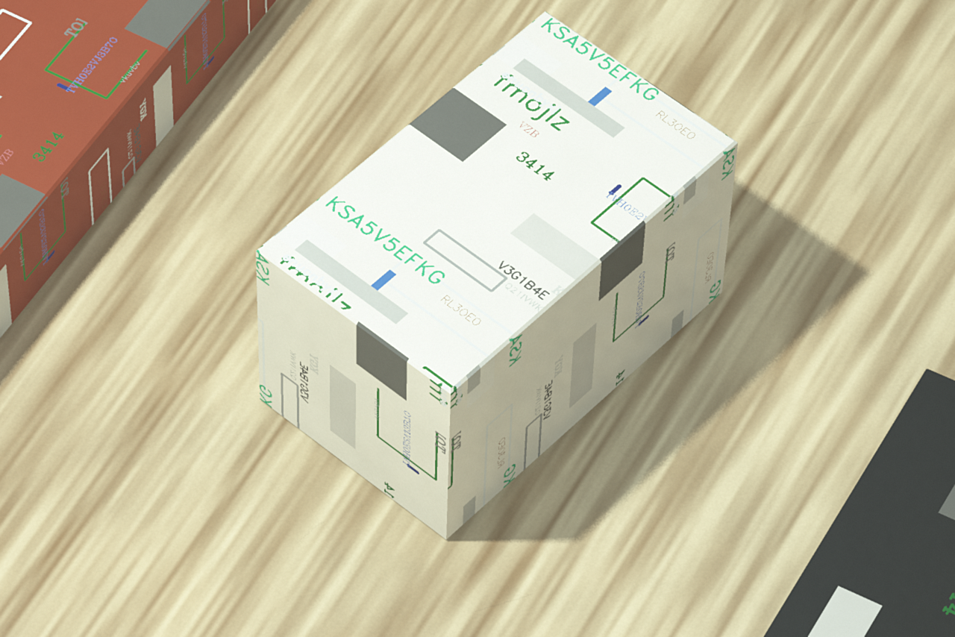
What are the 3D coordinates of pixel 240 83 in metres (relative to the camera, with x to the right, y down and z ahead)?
(-0.070, -0.069, 1.308)

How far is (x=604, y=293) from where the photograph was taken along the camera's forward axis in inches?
47.16

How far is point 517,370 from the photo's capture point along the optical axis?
46.51 inches

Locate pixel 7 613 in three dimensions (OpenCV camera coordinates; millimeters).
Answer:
(-126, 79, 1192)

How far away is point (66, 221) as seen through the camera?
125.5 centimetres

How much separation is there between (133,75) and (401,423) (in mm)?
145

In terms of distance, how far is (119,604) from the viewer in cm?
119.4

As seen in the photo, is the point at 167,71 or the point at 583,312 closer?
the point at 583,312

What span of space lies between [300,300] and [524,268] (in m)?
0.06

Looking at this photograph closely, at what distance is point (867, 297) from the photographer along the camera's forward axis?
1264 mm

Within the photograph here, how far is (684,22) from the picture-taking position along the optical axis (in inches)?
52.22

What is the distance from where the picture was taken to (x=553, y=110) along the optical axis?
3.987 feet

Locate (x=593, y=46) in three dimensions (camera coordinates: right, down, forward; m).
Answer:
(0.032, -0.075, 1.230)

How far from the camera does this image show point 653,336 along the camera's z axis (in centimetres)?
124.2

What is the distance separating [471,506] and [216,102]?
0.543 feet

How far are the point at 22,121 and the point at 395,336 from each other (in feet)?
0.49

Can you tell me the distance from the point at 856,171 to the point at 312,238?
18.8 centimetres

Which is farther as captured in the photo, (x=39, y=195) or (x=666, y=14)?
(x=666, y=14)

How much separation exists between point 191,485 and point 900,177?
23.1 centimetres

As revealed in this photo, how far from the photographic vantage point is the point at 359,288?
1.18m

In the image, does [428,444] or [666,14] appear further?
[666,14]
